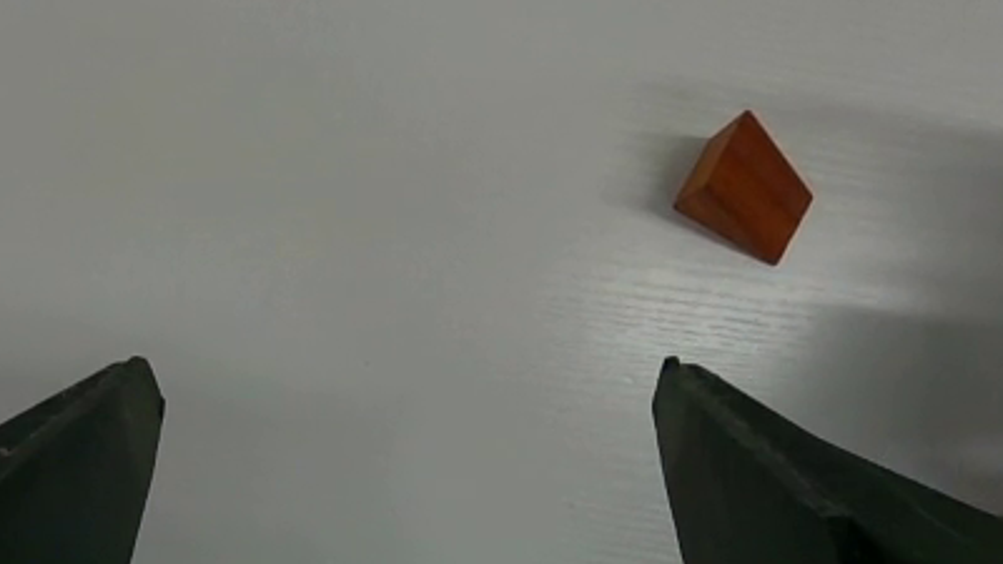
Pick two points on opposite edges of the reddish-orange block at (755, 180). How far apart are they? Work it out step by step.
Real size ≈ 3.4 cm
Edge pixels: (722, 237), (775, 146)
Apparent size = √((775 − 722)² + (237 − 146)²) = 105 px
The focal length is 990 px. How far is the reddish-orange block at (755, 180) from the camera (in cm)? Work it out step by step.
Distance from the camera = focal length × real size ÷ apparent size = 990 × 3.4 ÷ 105 = 32.1 cm
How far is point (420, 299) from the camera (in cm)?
33.7
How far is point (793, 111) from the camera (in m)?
0.346
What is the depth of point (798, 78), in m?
0.347
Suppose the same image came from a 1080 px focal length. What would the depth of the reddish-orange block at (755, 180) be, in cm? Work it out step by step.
Distance from the camera = focal length × real size ÷ apparent size = 1080 × 3.4 ÷ 105 = 35.0 cm
